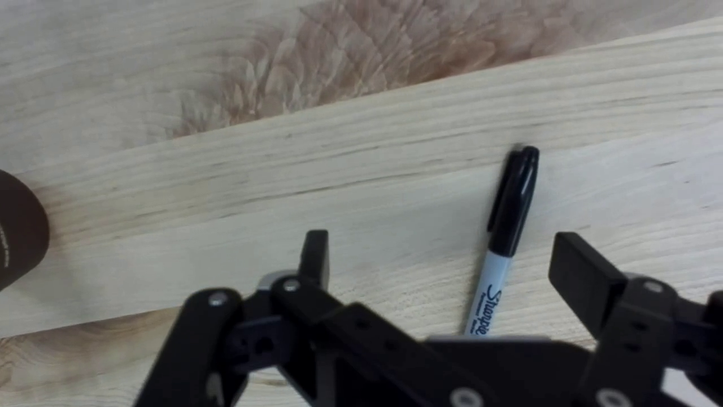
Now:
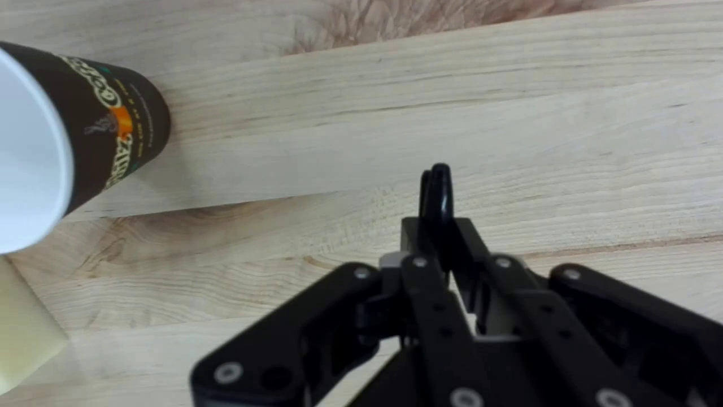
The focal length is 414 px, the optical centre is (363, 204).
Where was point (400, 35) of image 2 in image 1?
[309, 104]
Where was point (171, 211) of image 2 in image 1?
[62, 326]
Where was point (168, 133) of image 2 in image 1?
[47, 237]
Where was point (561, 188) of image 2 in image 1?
[532, 272]
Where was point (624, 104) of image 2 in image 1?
[598, 166]
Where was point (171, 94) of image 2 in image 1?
[46, 192]
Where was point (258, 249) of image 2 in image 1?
hidden
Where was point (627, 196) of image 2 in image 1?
hidden
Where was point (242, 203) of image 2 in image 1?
[145, 313]
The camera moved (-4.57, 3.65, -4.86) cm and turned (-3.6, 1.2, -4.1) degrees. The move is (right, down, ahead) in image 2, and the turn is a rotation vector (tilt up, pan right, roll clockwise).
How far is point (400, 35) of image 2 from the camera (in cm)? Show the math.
In image 1: (309, 104)
Lens distortion: small
Without the rotation = (309, 104) rotated by (3.6, -1.2, 4.1) degrees = (308, 72)
Shift in x = 308 - 400 = -92 px
Pixels from centre = 308 - 363 = -55 px
Depth = (focal length · move right - pixels from centre · move ahead) / shift = (414 · (-4.57) - (-55) · (-4.86)) / (-92) = (-1891.98 - 267.3) / (-92) = -2159.28 / (-92) = 23.5 cm
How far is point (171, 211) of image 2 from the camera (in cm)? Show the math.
In image 1: (62, 326)
Lens distortion: small
Without the rotation = (62, 326) rotated by (3.6, -1.2, 4.1) degrees = (46, 278)
Shift in x = 46 - 171 = -125 px
Pixels from centre = 46 - 363 = -317 px
Depth = (focal length · move right - pixels from centre · move ahead) / shift = (414 · (-4.57) - (-317) · (-4.86)) / (-125) = (-1891.98 - 1540.62) / (-125) = -3432.6 / (-125) = 27.5 cm
